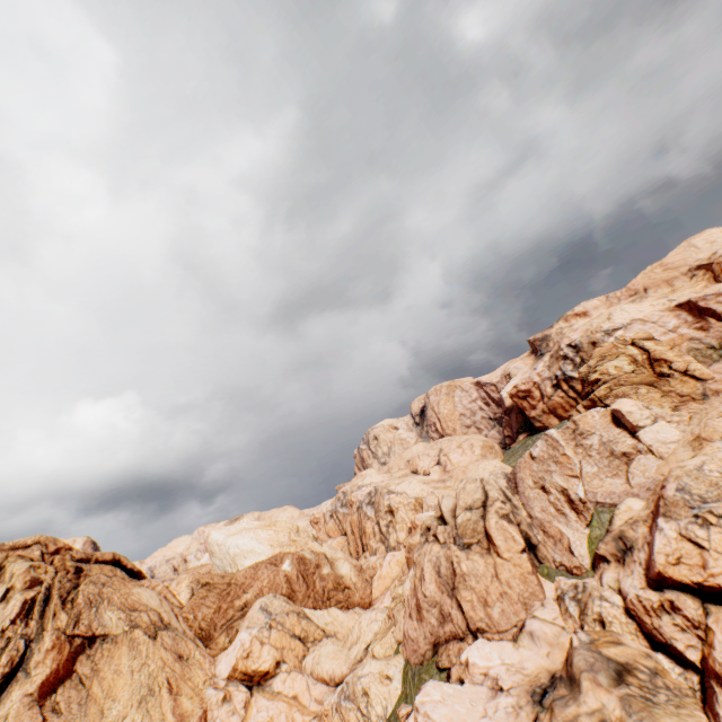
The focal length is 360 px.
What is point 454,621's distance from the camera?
960 inches

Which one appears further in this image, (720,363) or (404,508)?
(404,508)

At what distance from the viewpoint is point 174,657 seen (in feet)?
112

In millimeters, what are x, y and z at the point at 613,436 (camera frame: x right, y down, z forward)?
(17308, 5150, 24781)

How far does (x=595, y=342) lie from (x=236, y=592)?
240 ft

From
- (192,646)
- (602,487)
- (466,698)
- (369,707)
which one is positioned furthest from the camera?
(192,646)

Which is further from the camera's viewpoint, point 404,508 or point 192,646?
point 404,508

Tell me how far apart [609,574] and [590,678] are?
582 cm

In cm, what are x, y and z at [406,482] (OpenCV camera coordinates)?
(946, 2511, 7475)

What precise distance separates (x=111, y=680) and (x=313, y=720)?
56.7 ft

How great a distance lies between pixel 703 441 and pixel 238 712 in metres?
42.3

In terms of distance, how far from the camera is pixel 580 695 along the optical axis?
1503 cm

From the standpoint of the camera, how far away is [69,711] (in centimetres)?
2769

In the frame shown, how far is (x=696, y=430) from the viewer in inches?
828

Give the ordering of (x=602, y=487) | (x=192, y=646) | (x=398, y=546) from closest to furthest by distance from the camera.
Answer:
(x=602, y=487) → (x=192, y=646) → (x=398, y=546)

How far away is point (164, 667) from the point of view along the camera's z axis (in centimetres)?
3225

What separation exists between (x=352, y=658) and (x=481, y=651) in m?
19.5

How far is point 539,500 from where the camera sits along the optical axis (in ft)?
83.5

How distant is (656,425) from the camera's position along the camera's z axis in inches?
906

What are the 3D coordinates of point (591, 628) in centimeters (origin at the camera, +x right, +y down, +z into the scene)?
(1156, 1343, 1809)

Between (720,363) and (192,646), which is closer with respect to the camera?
(720,363)

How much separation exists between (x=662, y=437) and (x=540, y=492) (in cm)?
818

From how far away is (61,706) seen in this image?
1086 inches
